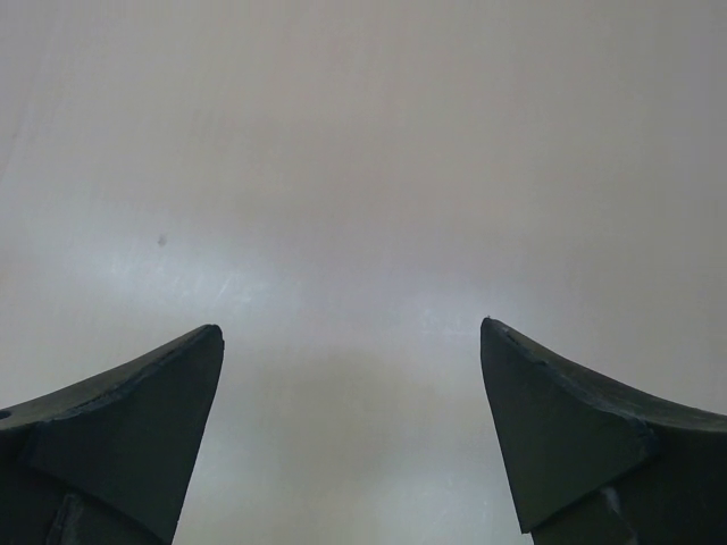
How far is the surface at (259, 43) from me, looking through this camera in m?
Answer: approximately 0.365 metres
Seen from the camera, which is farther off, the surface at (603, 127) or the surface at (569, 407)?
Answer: the surface at (603, 127)
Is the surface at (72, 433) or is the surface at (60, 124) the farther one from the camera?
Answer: the surface at (60, 124)
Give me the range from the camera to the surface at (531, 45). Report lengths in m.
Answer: approximately 0.361 metres
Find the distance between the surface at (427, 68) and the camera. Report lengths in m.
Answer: approximately 0.359 metres
